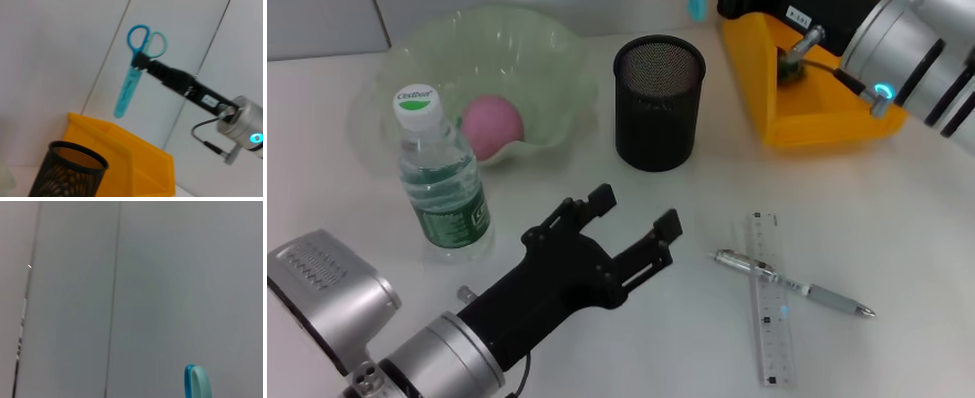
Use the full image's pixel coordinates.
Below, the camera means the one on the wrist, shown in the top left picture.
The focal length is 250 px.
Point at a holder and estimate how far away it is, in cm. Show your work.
Pixel: (69, 173)
Opposite edges: (41, 165), (97, 188)
Size in pixels = sqrt((97 - 41)^2 + (188 - 165)^2) = 61 px
True size ≈ 7.6 cm
Distance from the camera = focal length * true size / size in pixels = 250 * 7.6 / 61 = 31.1 cm
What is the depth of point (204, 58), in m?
0.837
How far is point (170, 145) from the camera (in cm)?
84.6
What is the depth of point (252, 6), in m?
0.779
